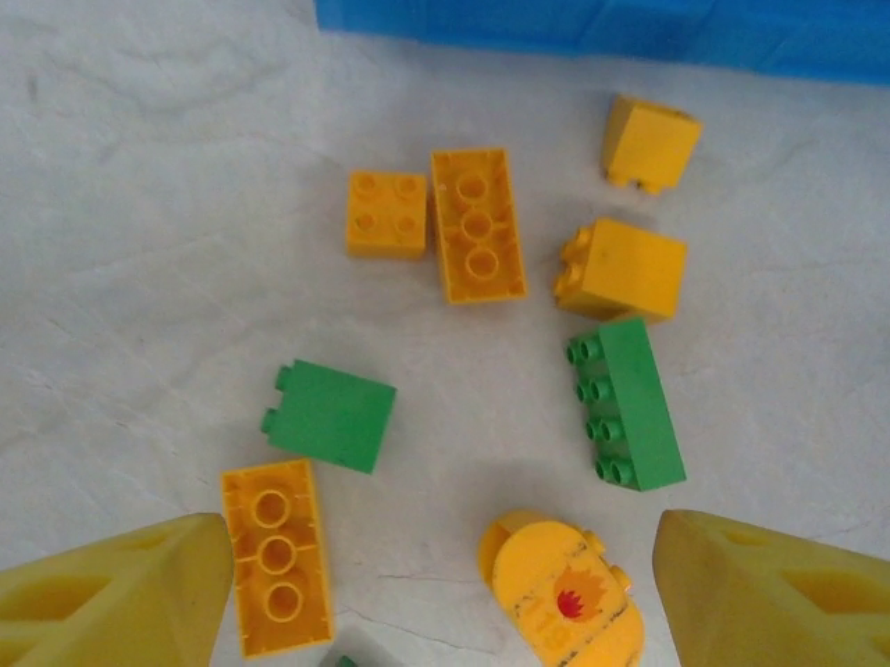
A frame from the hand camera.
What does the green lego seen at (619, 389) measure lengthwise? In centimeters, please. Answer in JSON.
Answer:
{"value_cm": 6.3}
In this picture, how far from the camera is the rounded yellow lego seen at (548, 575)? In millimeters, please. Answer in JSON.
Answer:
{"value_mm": 190}
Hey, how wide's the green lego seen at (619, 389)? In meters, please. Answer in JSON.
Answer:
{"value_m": 0.032}
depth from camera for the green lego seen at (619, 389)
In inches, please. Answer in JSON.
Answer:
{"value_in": 8.1}
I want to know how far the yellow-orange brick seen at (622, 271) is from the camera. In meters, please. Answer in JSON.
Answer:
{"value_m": 0.212}
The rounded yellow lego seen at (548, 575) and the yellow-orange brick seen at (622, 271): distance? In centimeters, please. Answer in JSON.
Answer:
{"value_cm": 11.6}
